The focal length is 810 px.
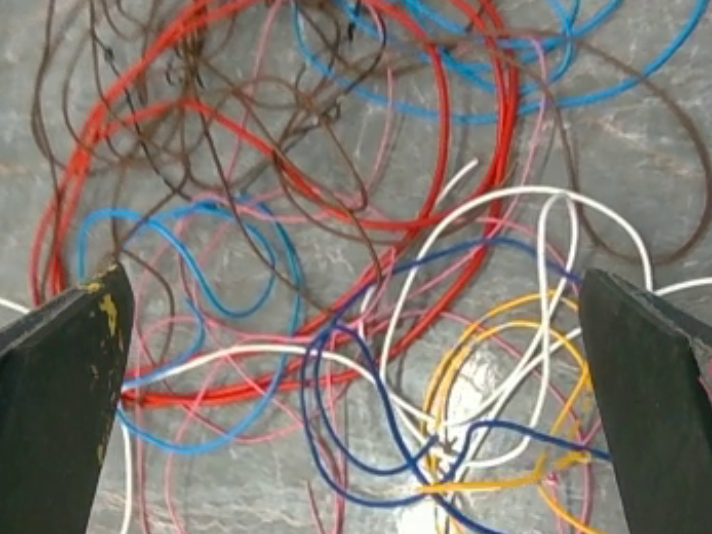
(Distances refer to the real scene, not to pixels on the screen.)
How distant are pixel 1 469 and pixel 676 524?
86mm

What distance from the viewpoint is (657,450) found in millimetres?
115

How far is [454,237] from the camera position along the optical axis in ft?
0.98

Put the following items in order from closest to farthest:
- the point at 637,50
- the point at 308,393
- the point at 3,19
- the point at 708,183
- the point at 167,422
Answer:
the point at 708,183, the point at 637,50, the point at 308,393, the point at 167,422, the point at 3,19

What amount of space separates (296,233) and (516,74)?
0.11 metres

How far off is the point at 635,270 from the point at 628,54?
0.267ft

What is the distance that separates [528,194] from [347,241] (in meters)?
0.07

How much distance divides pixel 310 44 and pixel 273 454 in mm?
174

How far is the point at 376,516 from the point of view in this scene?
29.3cm

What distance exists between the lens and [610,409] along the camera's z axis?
0.14 m

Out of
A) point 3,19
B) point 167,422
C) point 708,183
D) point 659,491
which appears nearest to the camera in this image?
point 659,491

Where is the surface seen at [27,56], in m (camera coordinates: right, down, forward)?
(-0.184, -0.118, 0.439)

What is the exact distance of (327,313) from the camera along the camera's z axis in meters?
0.31

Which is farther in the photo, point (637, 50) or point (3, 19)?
point (3, 19)

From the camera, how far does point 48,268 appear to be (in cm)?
38.4

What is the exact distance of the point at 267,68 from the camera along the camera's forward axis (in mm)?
358

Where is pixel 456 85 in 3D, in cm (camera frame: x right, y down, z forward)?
(4.0, -7.3, 31.5)

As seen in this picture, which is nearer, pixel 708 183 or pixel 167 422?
pixel 708 183

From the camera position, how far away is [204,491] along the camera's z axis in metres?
0.33

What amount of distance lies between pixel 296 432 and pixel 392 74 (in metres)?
0.15

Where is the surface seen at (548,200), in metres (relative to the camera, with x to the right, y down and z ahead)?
(0.070, -0.024, 0.288)

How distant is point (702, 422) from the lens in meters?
0.10

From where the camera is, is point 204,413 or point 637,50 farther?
point 204,413
